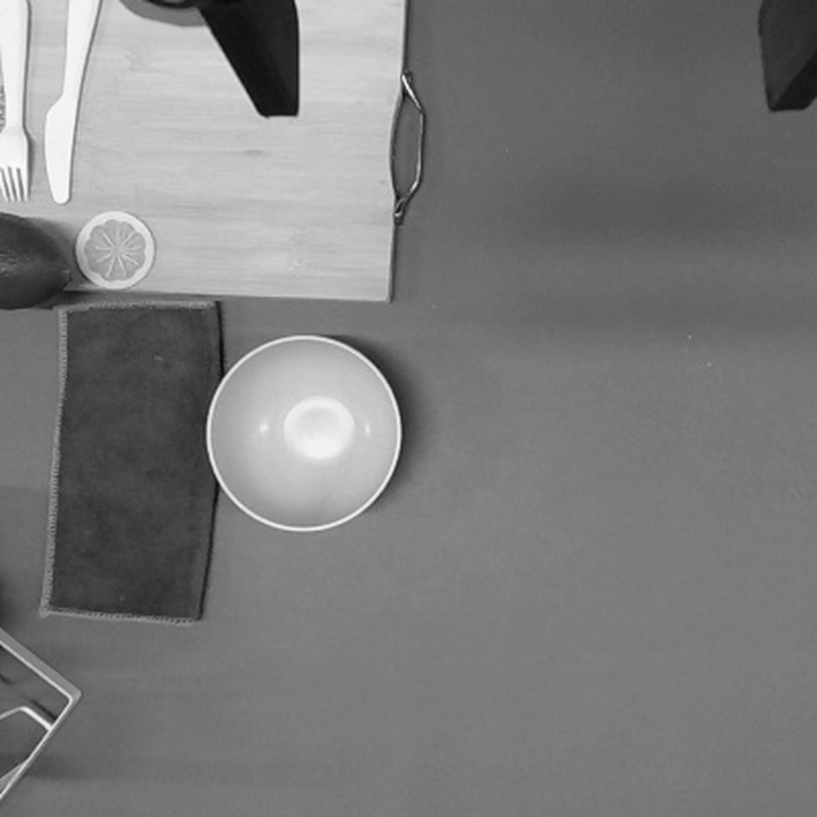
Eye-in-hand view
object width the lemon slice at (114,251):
59 mm
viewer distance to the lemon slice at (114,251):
580 mm
